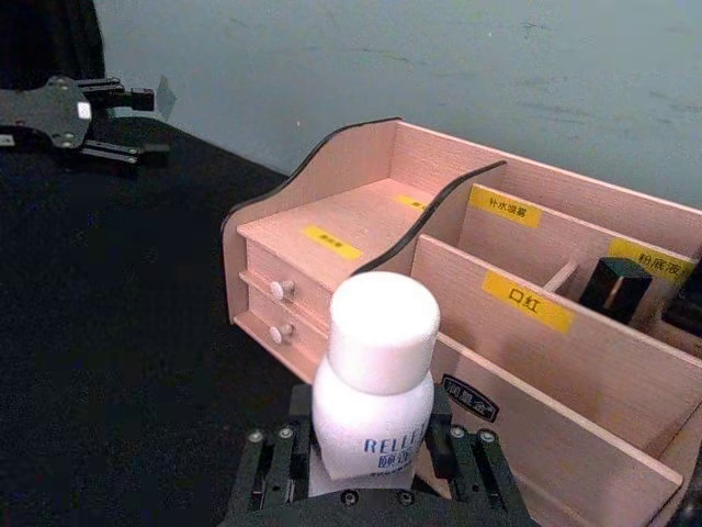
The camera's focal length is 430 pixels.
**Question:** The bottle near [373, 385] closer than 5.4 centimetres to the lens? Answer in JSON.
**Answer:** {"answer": false}

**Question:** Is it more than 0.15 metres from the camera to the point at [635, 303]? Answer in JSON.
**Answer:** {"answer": true}

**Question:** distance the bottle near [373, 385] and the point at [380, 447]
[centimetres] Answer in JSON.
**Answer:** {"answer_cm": 2.2}

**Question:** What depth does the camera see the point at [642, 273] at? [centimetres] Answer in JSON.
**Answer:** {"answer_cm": 21.5}

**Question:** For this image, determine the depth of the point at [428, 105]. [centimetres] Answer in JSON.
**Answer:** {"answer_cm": 44.7}

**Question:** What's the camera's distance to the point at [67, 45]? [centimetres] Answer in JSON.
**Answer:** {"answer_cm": 79.2}

